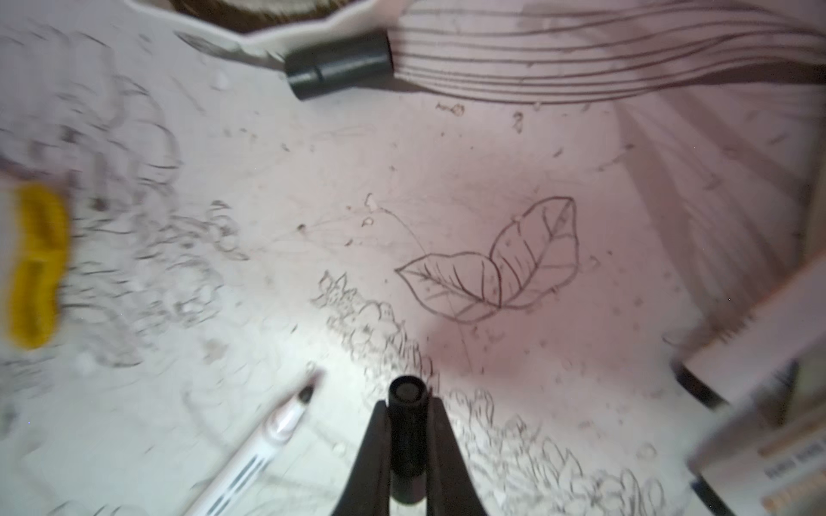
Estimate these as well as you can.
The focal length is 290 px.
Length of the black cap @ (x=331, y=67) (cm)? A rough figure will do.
3
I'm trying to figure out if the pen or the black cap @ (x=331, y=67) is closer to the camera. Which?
black cap
